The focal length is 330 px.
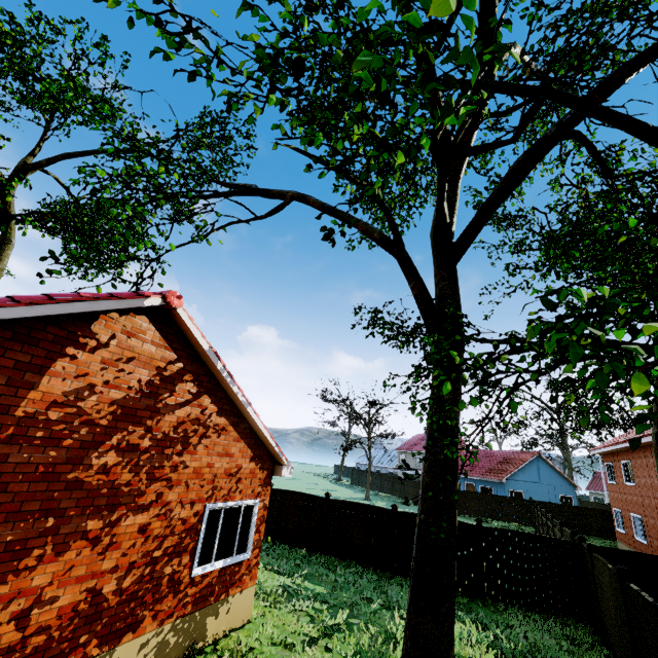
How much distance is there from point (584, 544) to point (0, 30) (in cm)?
3765

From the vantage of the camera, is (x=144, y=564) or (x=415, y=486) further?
(x=415, y=486)

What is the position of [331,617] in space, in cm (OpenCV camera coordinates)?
(7, 814, 928)

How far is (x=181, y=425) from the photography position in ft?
23.4

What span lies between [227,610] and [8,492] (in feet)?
19.7

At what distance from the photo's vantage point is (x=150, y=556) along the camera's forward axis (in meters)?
6.33

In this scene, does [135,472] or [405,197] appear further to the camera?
[405,197]

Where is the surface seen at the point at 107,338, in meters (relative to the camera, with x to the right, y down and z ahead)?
(-3.96, 0.17, 5.88)

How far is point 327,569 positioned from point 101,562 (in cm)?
1021

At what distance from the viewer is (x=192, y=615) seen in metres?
7.08

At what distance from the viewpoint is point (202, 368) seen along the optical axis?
25.4ft

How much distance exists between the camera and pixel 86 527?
5.39 metres

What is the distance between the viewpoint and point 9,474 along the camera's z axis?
4.59 meters

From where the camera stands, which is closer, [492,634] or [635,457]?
[492,634]

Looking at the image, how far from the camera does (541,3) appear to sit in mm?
5688

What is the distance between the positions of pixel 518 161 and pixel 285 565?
1520 centimetres

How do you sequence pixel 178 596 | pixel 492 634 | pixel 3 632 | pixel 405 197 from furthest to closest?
pixel 405 197, pixel 492 634, pixel 178 596, pixel 3 632

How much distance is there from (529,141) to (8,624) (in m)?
21.8

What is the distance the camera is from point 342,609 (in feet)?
32.3

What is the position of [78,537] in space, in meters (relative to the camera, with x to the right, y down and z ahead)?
(-4.02, 3.34, 5.29)

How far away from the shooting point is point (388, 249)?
30.9ft

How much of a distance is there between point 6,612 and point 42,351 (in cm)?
356

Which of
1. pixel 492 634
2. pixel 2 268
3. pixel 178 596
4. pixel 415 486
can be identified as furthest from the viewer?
pixel 415 486
